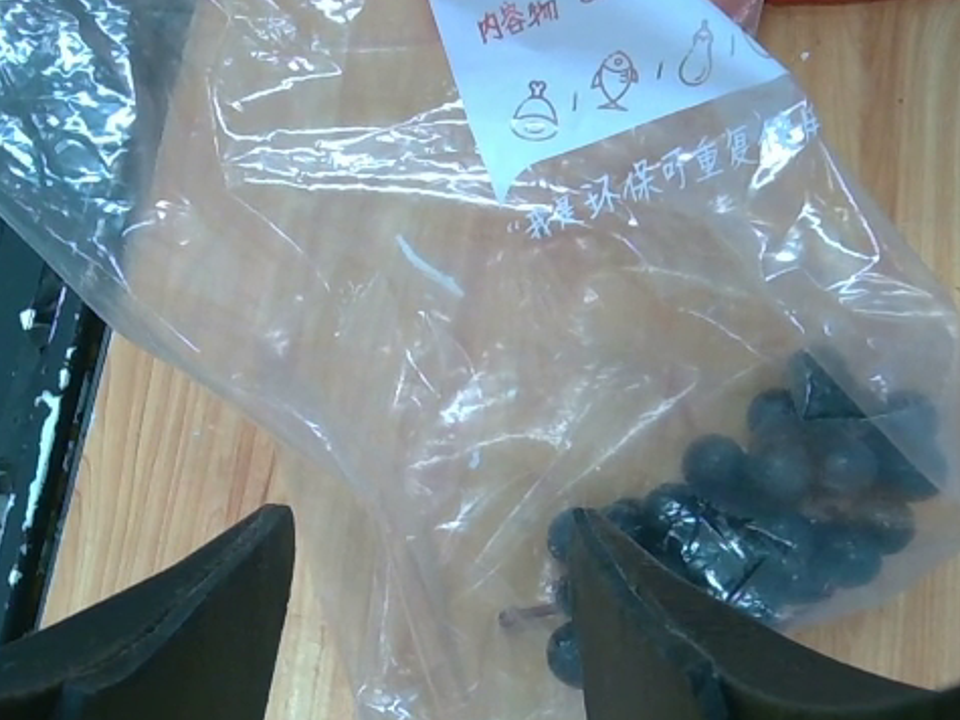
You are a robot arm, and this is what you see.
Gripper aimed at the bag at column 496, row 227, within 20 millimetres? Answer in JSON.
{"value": false}
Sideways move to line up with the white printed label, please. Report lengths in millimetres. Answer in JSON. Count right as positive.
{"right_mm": 31}
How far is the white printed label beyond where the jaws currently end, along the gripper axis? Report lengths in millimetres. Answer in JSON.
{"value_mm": 87}
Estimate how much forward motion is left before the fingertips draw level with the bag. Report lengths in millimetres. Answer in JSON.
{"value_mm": 157}
